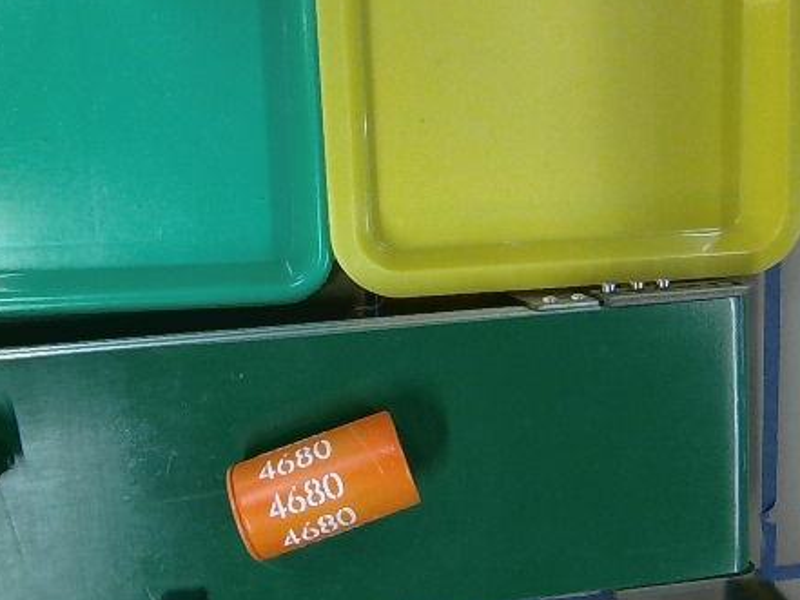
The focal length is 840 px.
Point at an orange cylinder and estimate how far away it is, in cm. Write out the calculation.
Position in the image: (332, 481)
Edges: (234, 518), (403, 457)
Span in pixels = √((403 - 234)² + (518 - 457)²) = 180 px
Physical span ≈ 8.1 cm
Distance from the camera = focal length × physical span / span in pixels = 840 × 8.1 / 180 = 37.8 cm
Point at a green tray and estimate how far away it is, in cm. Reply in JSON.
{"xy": [66, 64], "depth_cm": 43.6}
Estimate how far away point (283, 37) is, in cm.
44.6
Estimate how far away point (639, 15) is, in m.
0.465
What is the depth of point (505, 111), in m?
0.465
